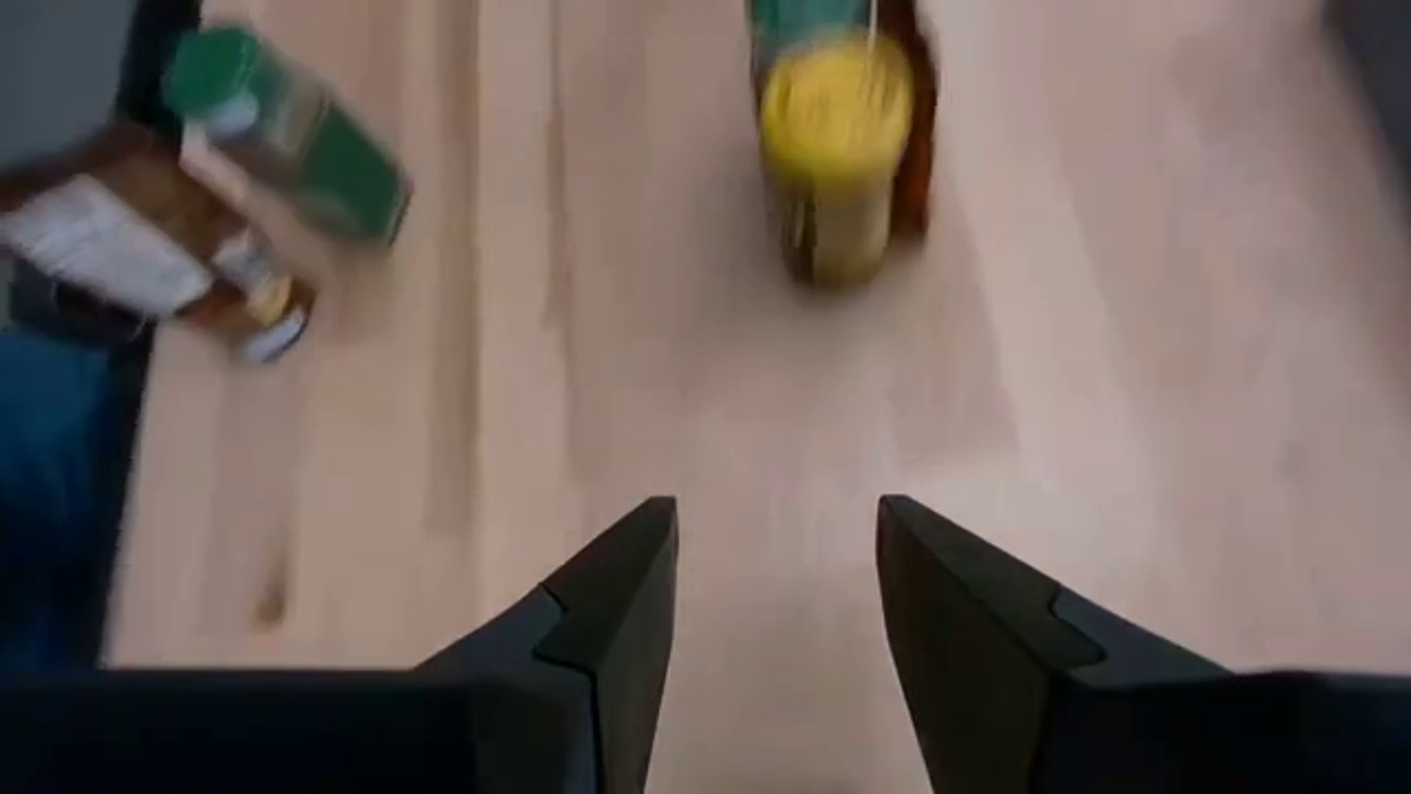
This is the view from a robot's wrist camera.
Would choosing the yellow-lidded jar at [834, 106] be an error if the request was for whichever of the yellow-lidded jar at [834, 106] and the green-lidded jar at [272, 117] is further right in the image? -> No.
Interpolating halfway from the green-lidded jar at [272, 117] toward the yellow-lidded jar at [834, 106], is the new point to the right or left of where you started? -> Right.
